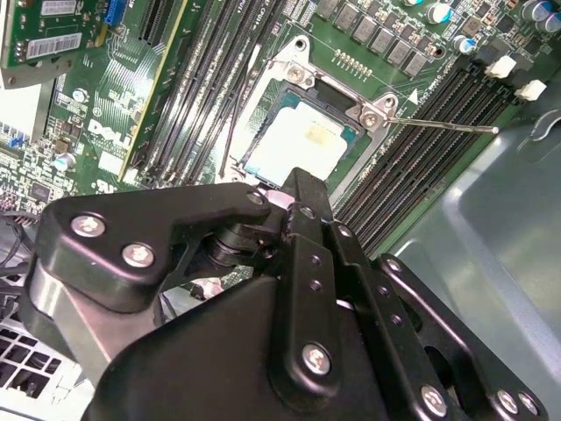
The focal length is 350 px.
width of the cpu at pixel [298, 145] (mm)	44
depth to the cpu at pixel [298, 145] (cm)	19.4
